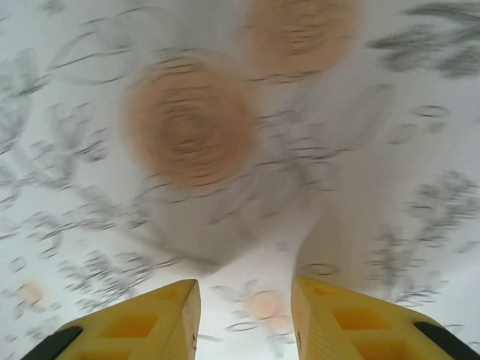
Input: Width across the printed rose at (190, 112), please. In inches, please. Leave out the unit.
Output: 1.5
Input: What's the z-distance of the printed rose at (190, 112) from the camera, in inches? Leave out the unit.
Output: 3.4
